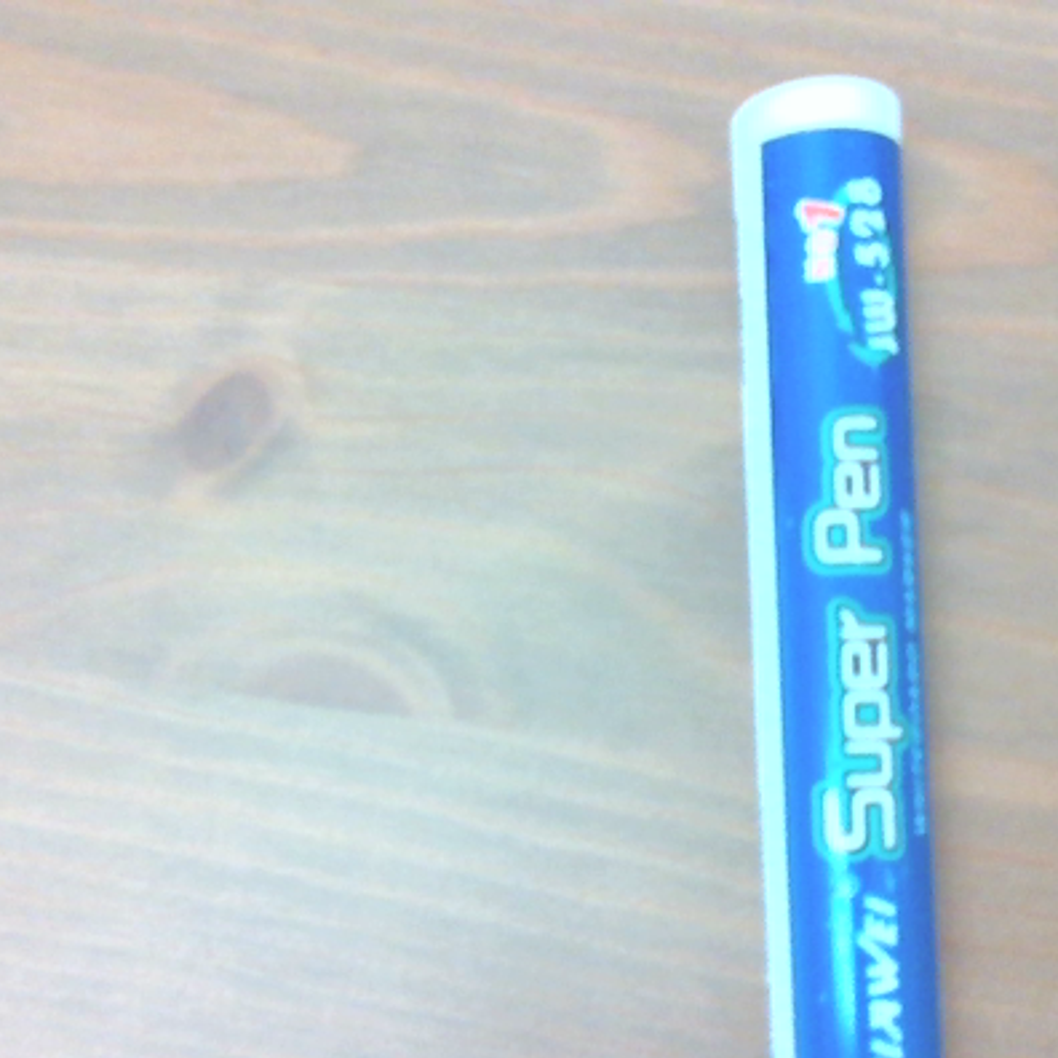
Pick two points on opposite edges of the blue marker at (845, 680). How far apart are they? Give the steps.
Real size: about 1.6 cm
Opposite edges: (753, 685), (919, 677)
Size in the image = sqrt((919 - 753)^2 + (685 - 677)^2) = 166 px
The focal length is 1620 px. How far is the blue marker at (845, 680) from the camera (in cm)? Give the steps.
Distance = focal length * real size / size in the image = 1620 * 1.6 / 166 = 15.6 cm
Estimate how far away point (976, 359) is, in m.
0.17
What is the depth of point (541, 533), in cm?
17.7
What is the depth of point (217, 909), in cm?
17.4
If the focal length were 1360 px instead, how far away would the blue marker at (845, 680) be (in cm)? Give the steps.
Distance = focal length * real size / size in the image = 1360 * 1.6 / 166 = 13.1 cm
